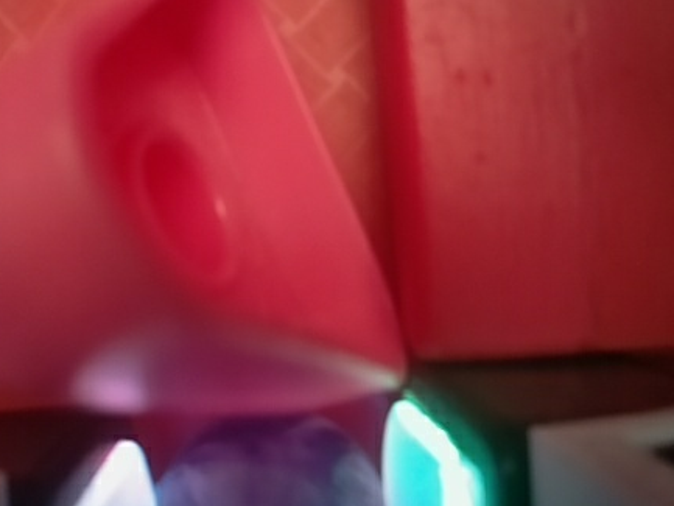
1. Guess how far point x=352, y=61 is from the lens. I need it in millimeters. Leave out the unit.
59
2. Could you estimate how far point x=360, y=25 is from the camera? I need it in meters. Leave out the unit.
0.059
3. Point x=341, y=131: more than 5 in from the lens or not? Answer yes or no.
No.
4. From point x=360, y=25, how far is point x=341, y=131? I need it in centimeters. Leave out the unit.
1.2
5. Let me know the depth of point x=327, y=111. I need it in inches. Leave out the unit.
2.3
